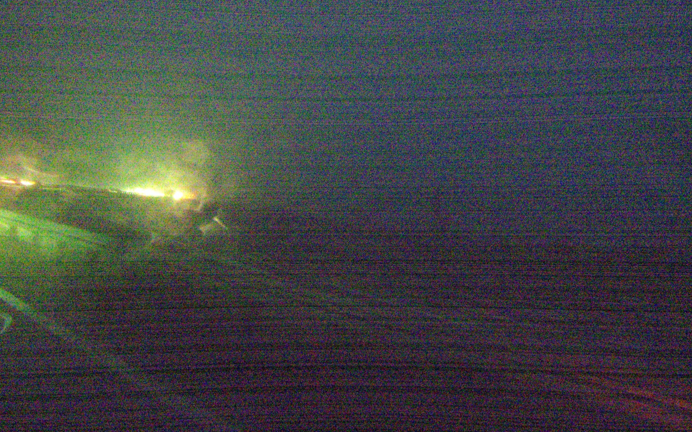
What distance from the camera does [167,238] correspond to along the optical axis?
52.3 ft

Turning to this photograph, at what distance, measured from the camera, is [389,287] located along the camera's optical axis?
1223 centimetres

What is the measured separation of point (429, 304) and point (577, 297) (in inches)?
625

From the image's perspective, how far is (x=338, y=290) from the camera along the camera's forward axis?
1125cm

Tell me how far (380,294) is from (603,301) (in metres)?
17.6

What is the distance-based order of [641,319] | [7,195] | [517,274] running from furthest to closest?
[517,274] → [7,195] → [641,319]

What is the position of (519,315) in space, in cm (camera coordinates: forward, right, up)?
(1120, 550, -304)

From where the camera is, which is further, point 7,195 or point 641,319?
point 7,195

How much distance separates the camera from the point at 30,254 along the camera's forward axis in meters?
6.65

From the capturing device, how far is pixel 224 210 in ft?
15.6

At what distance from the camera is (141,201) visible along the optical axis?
57.9 meters

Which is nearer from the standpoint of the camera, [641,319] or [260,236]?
[641,319]

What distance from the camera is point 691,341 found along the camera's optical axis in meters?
12.5

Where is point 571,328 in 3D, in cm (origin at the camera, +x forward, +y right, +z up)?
(1040, 663, -319)

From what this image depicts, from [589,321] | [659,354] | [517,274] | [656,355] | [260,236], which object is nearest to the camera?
[656,355]

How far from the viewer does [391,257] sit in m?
27.4

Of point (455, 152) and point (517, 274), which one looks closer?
point (455, 152)

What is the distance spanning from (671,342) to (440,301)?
293 inches

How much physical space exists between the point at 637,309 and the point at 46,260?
25723 millimetres

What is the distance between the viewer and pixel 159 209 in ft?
32.8

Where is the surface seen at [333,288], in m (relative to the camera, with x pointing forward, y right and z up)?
(11.39, -0.39, -2.23)

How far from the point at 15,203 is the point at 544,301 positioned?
2385 cm

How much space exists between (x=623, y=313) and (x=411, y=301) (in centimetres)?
1397
